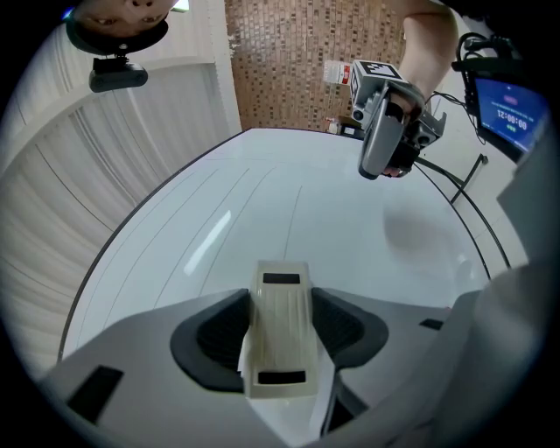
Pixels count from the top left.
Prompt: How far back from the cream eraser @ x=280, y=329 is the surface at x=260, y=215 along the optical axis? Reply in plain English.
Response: By about 0.129 m.

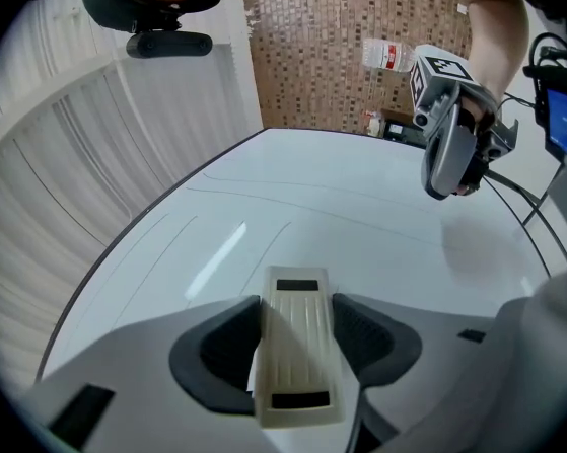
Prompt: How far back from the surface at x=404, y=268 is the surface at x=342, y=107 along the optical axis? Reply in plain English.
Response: By about 1.244 m.

